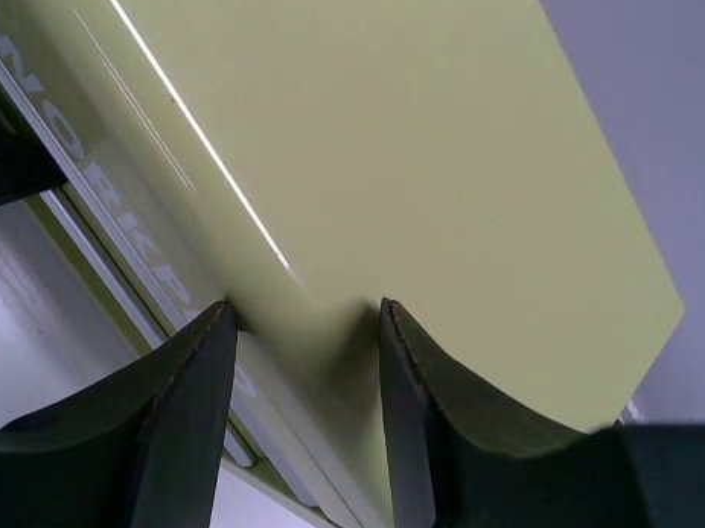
For my depth test, please say which of the surface at [670, 346] and the surface at [69, 372] is the farther object.
The surface at [670, 346].
For my depth test, please say which of the surface at [483, 169] and the surface at [259, 85] is the farther object.
The surface at [483, 169].
For my depth test, please say which of the surface at [462, 168] and the surface at [218, 449] is the farther object.
The surface at [462, 168].
Estimate how far from the lens the surface at [571, 251] is. No need to be exact.
19 cm.
If you measured straight from the surface at [69, 372] to the surface at [259, 85] with a ruler, what would you get? No need to be exact.
23 cm.
